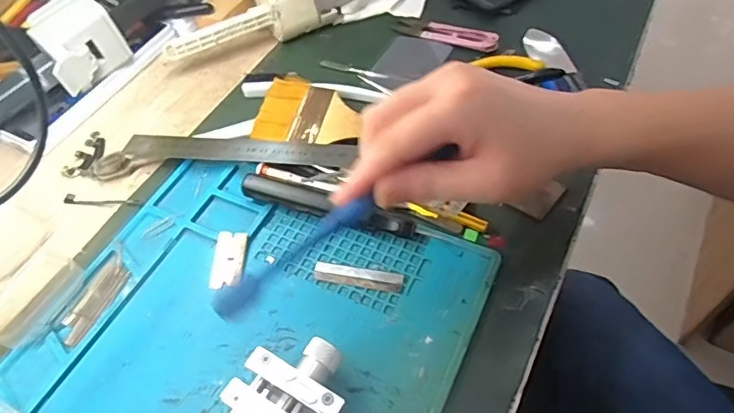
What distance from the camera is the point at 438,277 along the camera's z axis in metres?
0.336

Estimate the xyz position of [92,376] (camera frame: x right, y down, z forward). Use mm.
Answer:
(-163, 101, 312)

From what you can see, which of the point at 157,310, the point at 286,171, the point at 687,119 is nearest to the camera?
the point at 687,119

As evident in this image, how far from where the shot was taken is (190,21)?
0.508 m

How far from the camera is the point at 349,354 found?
30.9 cm

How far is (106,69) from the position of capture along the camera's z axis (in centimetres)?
45.5

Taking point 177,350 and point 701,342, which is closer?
point 177,350

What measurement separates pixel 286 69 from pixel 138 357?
0.270 meters

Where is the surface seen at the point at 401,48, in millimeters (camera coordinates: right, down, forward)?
(31, -143, 477)

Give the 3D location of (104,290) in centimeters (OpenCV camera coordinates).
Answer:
(-17.2, 5.5, 34.5)

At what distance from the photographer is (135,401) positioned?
11.85 inches

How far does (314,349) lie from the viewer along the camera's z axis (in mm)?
287

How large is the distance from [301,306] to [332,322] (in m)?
0.023

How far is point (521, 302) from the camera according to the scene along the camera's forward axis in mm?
323

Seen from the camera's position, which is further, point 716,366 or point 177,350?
point 716,366

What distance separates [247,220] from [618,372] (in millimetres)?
415

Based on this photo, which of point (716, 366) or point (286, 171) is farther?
point (716, 366)

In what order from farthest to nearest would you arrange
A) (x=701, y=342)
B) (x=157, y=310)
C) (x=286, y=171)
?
1. (x=701, y=342)
2. (x=286, y=171)
3. (x=157, y=310)

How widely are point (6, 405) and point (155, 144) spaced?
201 millimetres

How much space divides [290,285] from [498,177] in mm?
149

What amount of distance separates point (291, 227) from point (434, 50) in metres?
0.212

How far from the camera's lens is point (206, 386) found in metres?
0.303

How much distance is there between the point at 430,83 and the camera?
27.7 cm
